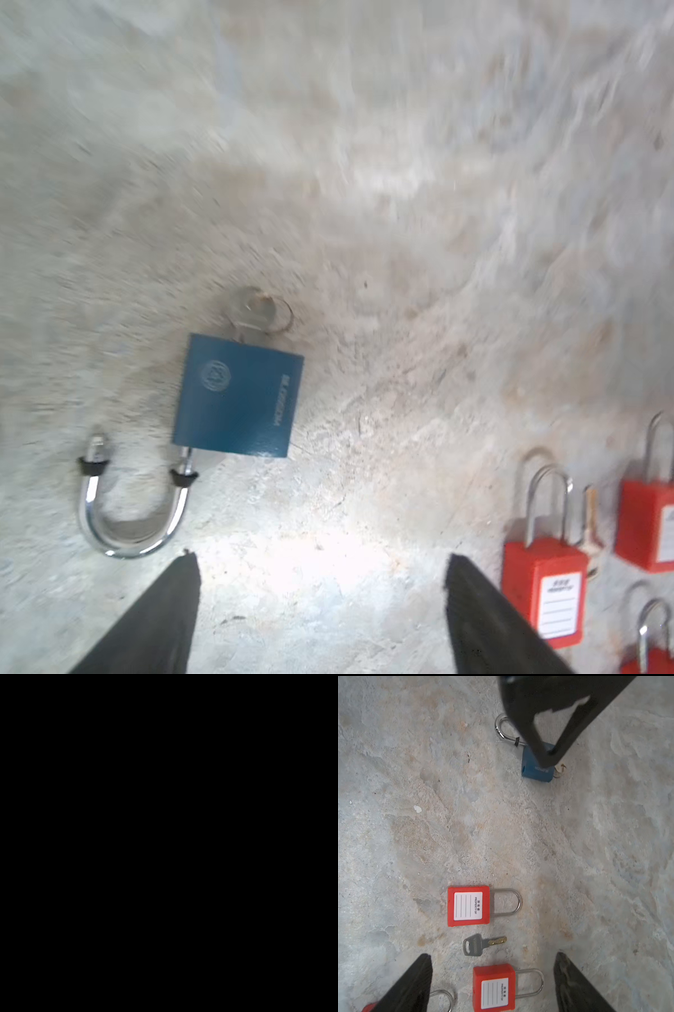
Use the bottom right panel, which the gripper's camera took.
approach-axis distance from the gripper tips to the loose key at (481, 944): 9.4 centimetres
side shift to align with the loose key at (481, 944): 0.5 centimetres to the left
